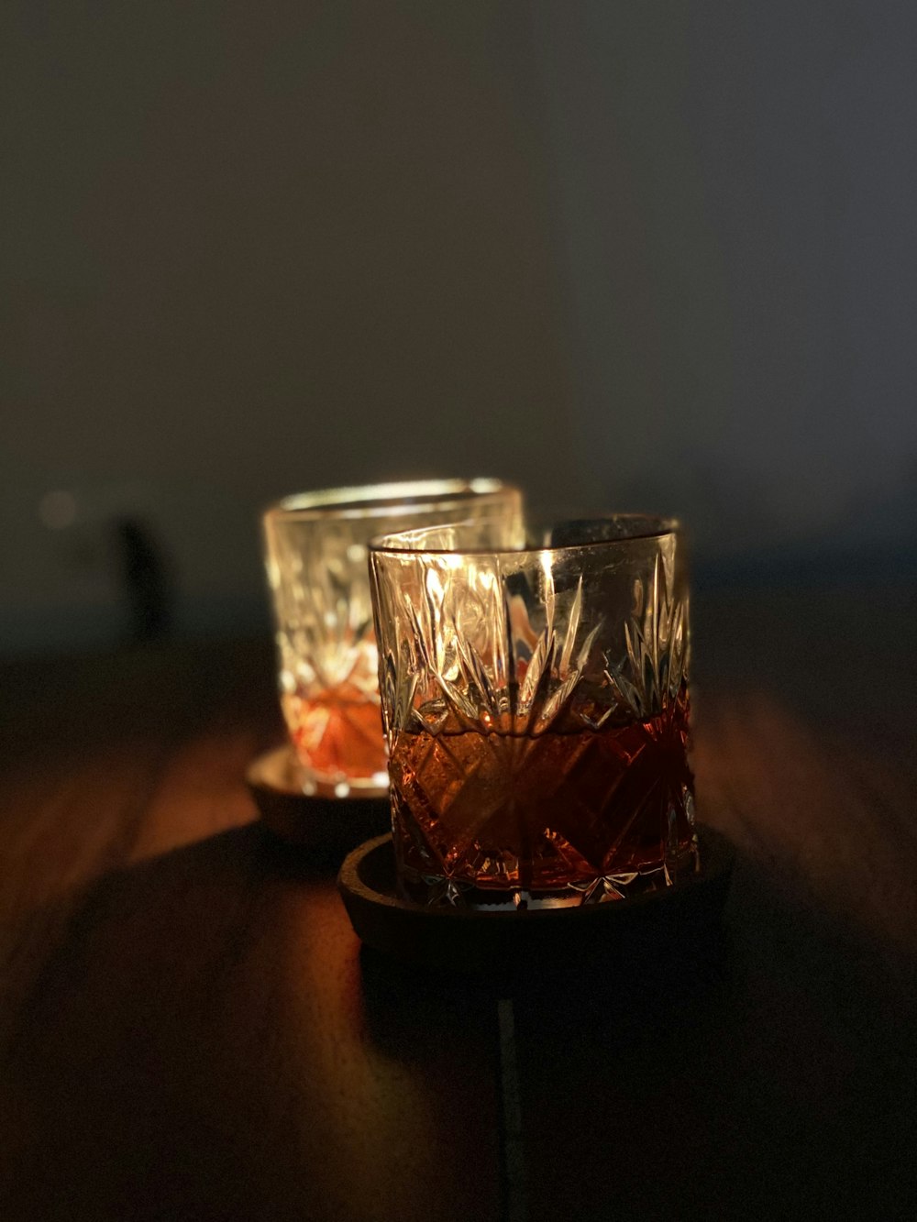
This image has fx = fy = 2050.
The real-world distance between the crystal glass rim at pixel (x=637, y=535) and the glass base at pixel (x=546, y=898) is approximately 0.10m.
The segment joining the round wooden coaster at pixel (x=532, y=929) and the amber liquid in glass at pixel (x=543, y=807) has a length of 0.04m.
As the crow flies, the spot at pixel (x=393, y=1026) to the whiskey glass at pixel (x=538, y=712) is 0.09m.
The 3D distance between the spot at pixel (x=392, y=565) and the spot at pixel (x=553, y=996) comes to 0.12m.
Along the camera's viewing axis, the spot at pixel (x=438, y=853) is 0.55m out.
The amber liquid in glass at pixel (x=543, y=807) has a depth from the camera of 0.54m.
